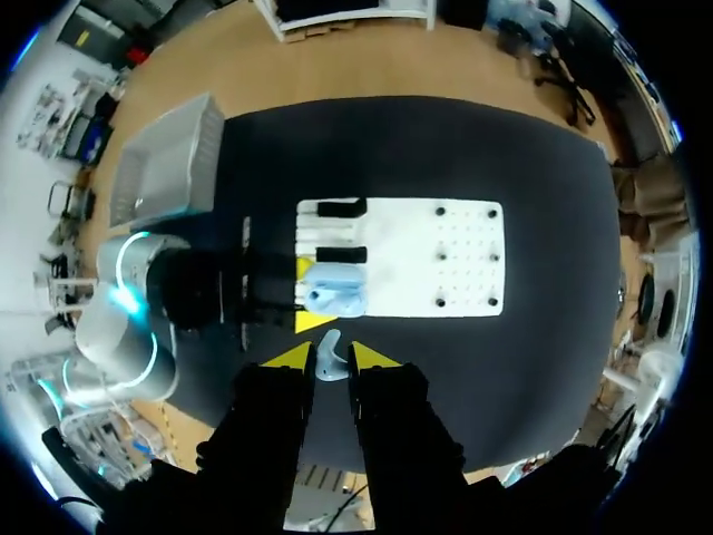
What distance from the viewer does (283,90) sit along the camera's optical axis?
1168mm

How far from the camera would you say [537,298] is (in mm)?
265

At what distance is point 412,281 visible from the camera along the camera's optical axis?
300mm

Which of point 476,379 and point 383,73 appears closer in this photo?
point 476,379

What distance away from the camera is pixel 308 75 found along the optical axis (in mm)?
1141

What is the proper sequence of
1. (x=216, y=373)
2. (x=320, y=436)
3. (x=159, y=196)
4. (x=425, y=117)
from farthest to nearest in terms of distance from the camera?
(x=159, y=196), (x=216, y=373), (x=320, y=436), (x=425, y=117)

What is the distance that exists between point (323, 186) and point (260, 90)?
143.4 cm

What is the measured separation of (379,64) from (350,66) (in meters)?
0.179

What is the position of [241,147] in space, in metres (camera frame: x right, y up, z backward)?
(-0.180, 0.203, -0.364)

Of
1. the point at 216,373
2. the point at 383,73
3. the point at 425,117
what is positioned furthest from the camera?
the point at 383,73

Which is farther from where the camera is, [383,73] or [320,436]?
[383,73]

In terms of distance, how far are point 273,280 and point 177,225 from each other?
252 mm

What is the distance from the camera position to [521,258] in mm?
273

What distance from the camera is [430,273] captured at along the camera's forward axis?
29.5 cm

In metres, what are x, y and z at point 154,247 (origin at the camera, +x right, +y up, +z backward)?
(-0.205, 0.014, -0.199)

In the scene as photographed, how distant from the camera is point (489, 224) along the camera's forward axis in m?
0.280

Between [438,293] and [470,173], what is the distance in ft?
0.597

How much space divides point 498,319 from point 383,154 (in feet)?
0.963

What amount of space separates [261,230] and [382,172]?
0.201m

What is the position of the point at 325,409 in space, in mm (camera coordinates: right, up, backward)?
(-25, -241, -326)

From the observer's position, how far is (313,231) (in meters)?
0.326

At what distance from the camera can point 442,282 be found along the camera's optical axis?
29.2cm

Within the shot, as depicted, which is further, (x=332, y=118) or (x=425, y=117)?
(x=332, y=118)
